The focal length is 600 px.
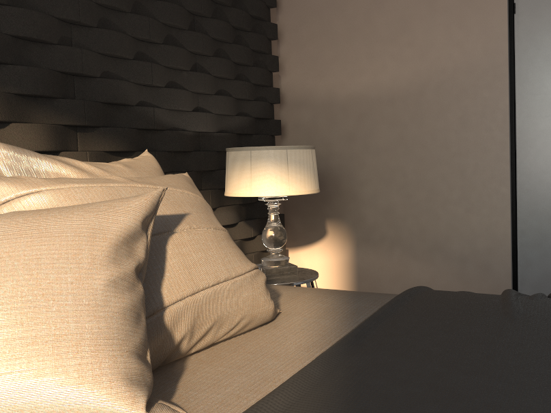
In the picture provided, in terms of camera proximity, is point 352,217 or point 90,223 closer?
point 90,223

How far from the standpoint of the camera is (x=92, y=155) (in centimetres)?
246

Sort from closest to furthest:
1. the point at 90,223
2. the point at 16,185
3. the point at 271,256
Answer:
the point at 90,223, the point at 16,185, the point at 271,256

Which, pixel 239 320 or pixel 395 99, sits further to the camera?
pixel 395 99

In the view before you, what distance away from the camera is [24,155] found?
1.61m

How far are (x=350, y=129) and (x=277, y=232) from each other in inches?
44.5

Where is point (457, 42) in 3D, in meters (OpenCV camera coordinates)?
(1.05, -0.95, 3.37)

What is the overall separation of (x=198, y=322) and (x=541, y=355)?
71 cm

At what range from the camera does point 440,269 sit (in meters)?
3.54

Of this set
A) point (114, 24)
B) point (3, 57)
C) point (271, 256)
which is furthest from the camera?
point (271, 256)

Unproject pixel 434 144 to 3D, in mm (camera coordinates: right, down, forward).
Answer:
(943, -372, 3489)

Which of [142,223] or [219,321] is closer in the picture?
[142,223]

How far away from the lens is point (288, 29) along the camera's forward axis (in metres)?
3.91

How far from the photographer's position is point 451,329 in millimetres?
1357

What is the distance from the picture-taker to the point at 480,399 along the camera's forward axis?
976 millimetres

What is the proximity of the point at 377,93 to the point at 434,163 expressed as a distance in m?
0.56

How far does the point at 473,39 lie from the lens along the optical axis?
3.32 metres

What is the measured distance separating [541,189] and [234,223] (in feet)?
5.70

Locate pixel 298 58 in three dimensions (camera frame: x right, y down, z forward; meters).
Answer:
(0.15, -0.96, 3.89)

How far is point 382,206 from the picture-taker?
3687 mm

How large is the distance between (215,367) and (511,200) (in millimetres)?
2569

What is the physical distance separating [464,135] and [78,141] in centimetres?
210

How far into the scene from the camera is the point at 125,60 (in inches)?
104
